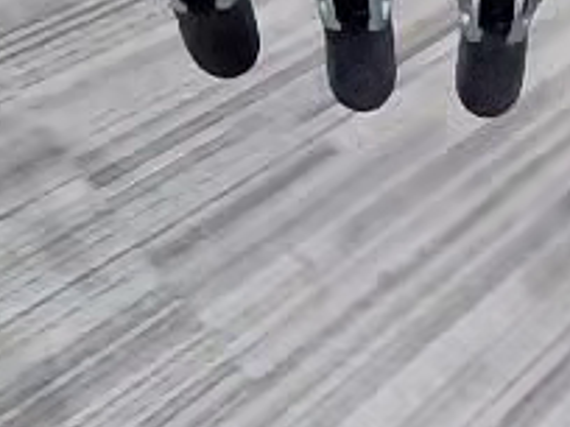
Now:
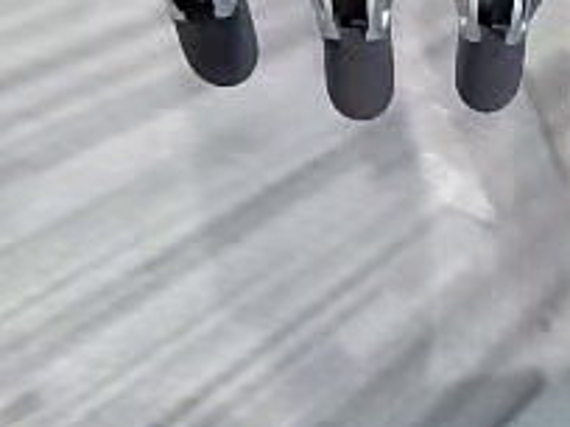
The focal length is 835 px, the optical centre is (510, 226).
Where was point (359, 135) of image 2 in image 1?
out of view
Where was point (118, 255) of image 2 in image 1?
out of view
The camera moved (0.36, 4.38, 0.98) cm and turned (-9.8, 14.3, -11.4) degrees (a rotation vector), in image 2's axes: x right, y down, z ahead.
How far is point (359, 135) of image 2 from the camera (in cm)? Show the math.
Match in image 1: out of view, so can't triangulate
Estimated depth ~ 68.1 cm
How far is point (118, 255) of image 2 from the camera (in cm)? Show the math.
Match in image 1: out of view, so can't triangulate
Estimated depth ~ 55.5 cm
